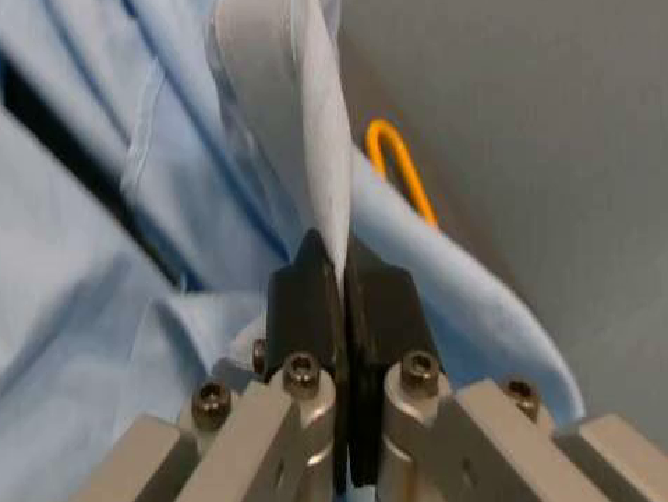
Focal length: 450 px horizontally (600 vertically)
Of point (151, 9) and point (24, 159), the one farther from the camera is point (151, 9).
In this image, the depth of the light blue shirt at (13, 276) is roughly 13.6 centimeters.
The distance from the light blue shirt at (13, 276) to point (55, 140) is 5.4 centimeters.
